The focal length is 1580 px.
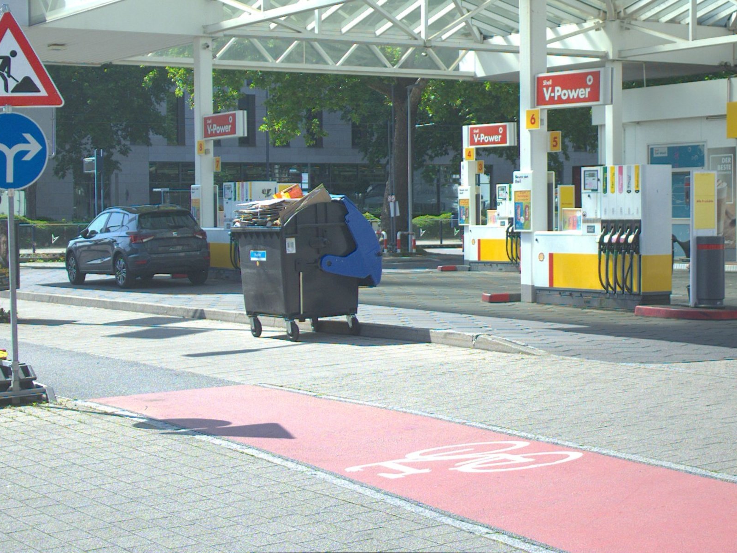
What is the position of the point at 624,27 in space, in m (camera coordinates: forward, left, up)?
(37.78, -6.12, 5.91)

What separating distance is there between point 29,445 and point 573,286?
13.0 meters

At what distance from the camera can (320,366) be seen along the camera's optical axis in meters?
14.3

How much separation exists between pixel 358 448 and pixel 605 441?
1537 millimetres

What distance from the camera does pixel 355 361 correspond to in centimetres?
1454

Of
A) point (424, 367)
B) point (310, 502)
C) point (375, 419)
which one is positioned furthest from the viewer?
point (424, 367)

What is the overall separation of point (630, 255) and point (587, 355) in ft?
21.8

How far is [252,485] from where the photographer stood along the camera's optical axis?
8.77 metres

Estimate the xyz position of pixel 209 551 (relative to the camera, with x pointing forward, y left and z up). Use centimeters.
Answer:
(733, 74, -127)

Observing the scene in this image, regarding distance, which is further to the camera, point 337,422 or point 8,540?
point 337,422

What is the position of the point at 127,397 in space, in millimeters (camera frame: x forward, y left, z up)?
(12603, 1921, -955)

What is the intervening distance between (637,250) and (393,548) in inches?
570

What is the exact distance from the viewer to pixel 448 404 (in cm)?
1166

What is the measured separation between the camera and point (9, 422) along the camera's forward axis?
1158cm

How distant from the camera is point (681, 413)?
426 inches

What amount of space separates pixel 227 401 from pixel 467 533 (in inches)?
198

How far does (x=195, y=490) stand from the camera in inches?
344

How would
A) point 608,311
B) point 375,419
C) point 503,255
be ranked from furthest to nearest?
point 503,255 > point 608,311 > point 375,419

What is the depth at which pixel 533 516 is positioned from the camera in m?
7.69

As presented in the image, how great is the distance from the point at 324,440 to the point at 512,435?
123 centimetres

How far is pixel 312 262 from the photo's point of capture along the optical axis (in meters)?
16.3

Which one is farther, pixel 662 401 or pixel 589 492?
pixel 662 401

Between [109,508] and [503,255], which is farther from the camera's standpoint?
[503,255]
